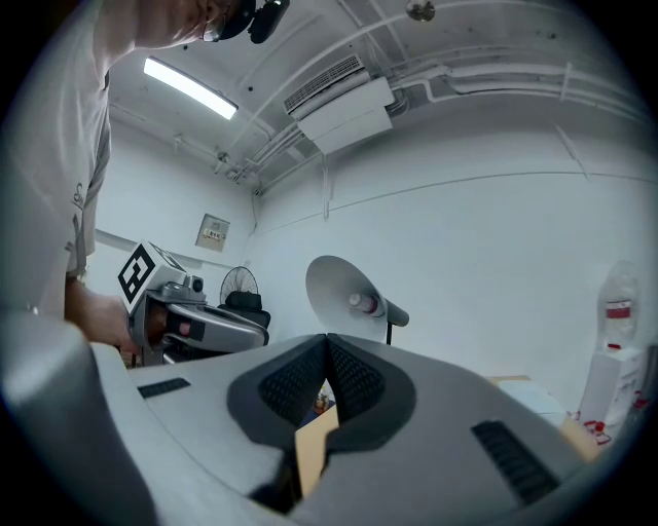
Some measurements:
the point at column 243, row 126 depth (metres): 1.51
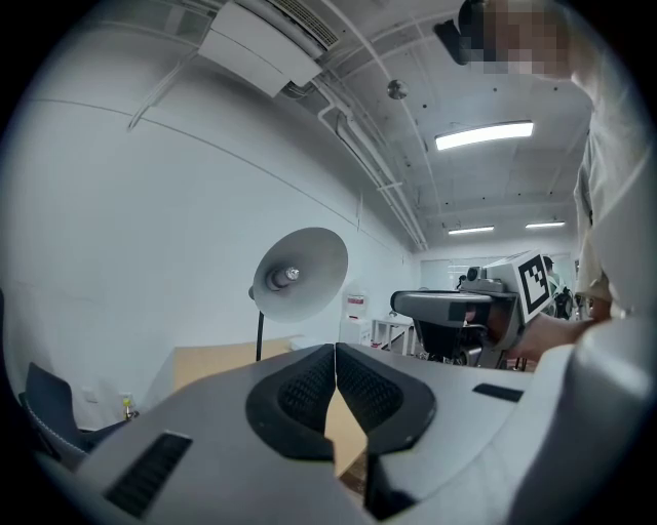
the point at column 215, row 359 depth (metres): 0.65
